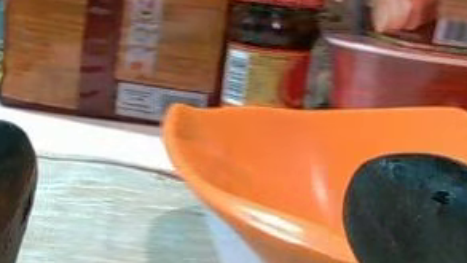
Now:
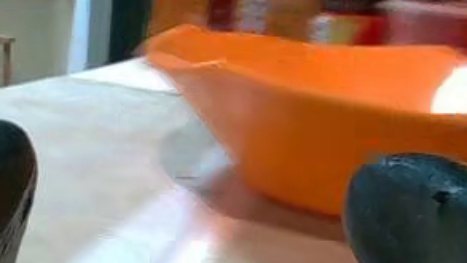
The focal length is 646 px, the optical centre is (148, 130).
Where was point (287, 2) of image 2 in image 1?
[184, 30]
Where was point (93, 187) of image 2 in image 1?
out of view
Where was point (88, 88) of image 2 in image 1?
out of view
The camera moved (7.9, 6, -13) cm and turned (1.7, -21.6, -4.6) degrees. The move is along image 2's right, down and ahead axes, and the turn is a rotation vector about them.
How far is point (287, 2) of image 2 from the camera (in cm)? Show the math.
Same point in image 1: (184, 30)
Lens distortion: small
With the camera's turn undone = (184, 30) rotated by (-1.7, 21.6, 4.6) degrees = (454, 55)
Disparity in x = 454 − 287 = 167 px
Pixels from centre = 454 − 148 = 306 px
Depth = (focal length × move right − pixels from centre × move ahead) / disparity = (646 × 7.9 − 306 × (-13)) / 167 = (5103.4 − (-3978)) / 167 = 9081.4 / 167 = 54.4 cm
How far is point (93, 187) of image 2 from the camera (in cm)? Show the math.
Same point in image 1: out of view, so can't triangulate
Estimated depth ≈ 26.5 cm
